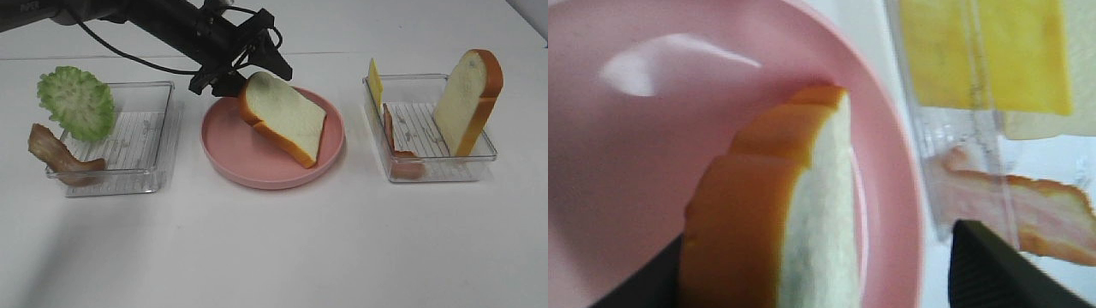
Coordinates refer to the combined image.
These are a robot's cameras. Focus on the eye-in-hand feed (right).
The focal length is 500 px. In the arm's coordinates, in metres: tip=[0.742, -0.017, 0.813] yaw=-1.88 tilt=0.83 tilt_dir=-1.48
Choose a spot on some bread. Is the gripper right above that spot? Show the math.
Bread: at (773, 290)
Where the gripper would land: (672, 203)
Error right in the image: about -0.031 m, ignoring height (the point only appears right of the landing spot because of the viewpoint)
Error up in the image: about 0.006 m, ignoring height (the point only appears below the landing spot because of the viewpoint)
Image right, in the arm's axes = (cos(yaw), sin(yaw)) = (cos(-1.88), sin(-1.88)) = (-0.304, -0.953)
Image up, in the arm's axes = (-sin(yaw), cos(yaw)) = (0.953, -0.304)
Move = error right * image right + error up * image up = -0.031 * (-0.304, -0.953) + 0.006 * (0.953, -0.304) = (0.015, 0.028) m
Goal = tip + move = (0.742, -0.017) + (0.015, 0.028) = (0.757, 0.011) m
Distance to move = sqrt(0.015^2 + 0.028^2) = 0.032 m
Lined up (within 0.02 m)? 0.032 >= 0.02, so no
